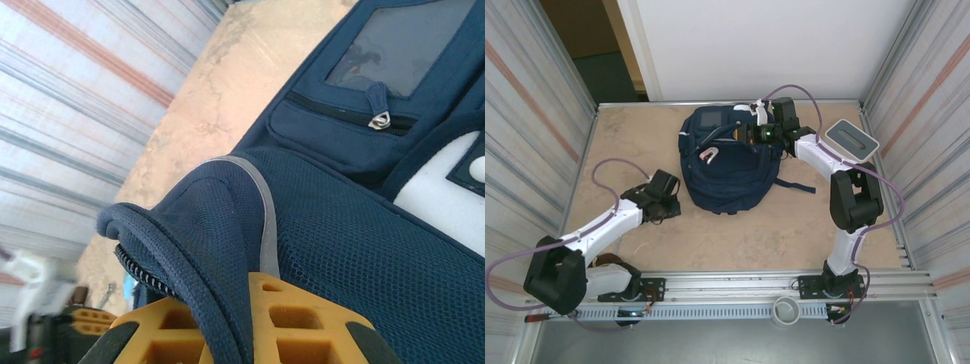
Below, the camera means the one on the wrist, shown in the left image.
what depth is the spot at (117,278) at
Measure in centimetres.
52 centimeters.
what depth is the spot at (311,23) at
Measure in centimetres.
42 centimeters.
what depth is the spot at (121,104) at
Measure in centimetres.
64 centimeters.
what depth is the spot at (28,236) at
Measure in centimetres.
64 centimeters.
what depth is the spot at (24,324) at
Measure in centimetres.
25 centimeters.
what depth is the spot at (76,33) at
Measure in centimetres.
55 centimeters.
